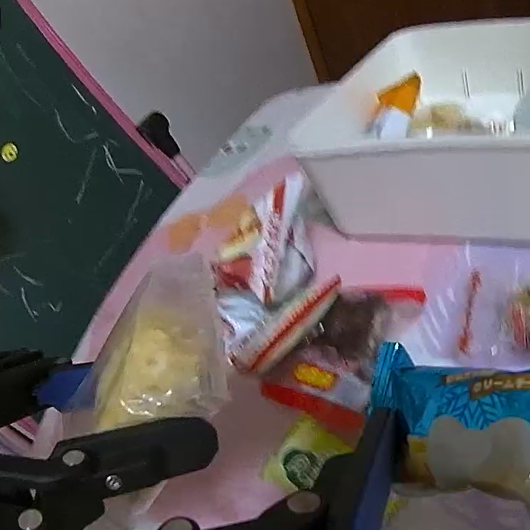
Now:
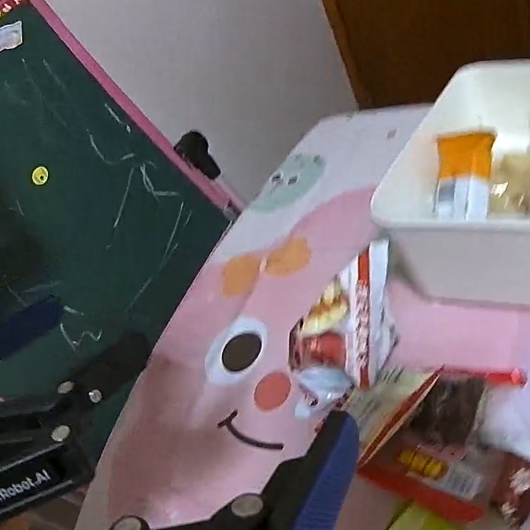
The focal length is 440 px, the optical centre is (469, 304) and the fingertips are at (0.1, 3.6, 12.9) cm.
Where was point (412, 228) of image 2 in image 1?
[325, 156]
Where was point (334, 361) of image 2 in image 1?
[243, 282]
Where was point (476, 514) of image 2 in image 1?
[359, 421]
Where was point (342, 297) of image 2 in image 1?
[256, 224]
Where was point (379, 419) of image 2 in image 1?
[275, 329]
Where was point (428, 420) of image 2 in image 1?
[328, 337]
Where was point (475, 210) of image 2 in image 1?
[388, 137]
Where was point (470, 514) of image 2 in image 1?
[357, 424]
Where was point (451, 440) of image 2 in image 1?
[348, 356]
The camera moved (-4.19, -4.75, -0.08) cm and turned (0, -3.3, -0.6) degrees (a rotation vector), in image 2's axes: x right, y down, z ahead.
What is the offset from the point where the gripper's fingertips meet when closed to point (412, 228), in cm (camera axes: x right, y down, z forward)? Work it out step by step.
Same point in image 1: (325, 156)
Lens distortion: too large to triangulate
Depth ≈ 25.7 cm
Right of the camera = (x - centre x) · depth / focal length = (412 - 469) · 25.7 / 440 = -3.3 cm
Down from the camera = (y - centre y) · depth / focal length = (228 - 304) · 25.7 / 440 = -4.4 cm
Offset = (right, down, depth) - fingertips = (-3.3, -4.4, 25.7) - (0.1, 3.6, 12.9) = (-3.4, -8.0, 12.8) cm
Would the fingertips close on that exact spot? no
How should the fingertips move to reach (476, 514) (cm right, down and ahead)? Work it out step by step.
Same point in image 1: (359, 421)
Lens distortion: too large to triangulate
Depth ≈ 19.9 cm
Right of the camera ≈ 0.4 cm
Down from the camera ≈ 10.4 cm
Offset = (right, down, depth) - fingertips = (0.4, 10.4, 19.9) - (0.1, 3.6, 12.9) = (0.3, 6.8, 7.0) cm
Would the fingertips close on that exact spot? no
